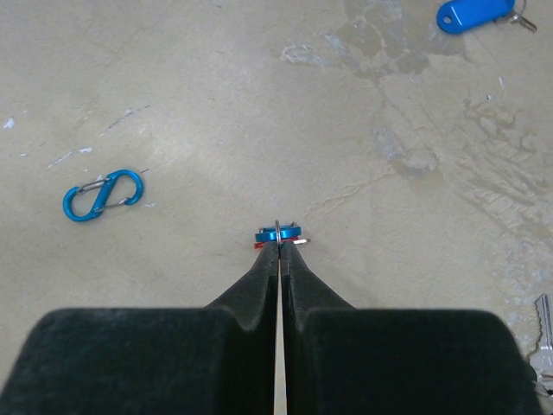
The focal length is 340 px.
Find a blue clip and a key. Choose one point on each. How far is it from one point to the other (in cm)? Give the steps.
Blue clip: at (106, 185), depth ≈ 21.0 cm
Key: at (540, 367), depth ≈ 19.9 cm
Offset across the image ≈ 28.4 cm
Depth offset = 21.0 - 19.9 = 1.1 cm
Total distance = sqrt(offset across the image^2 + depth offset^2) = sqrt(28.4^2 + 1.1^2) = 28.4 cm
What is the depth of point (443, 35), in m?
0.214
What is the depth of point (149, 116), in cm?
21.6
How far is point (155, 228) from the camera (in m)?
0.212
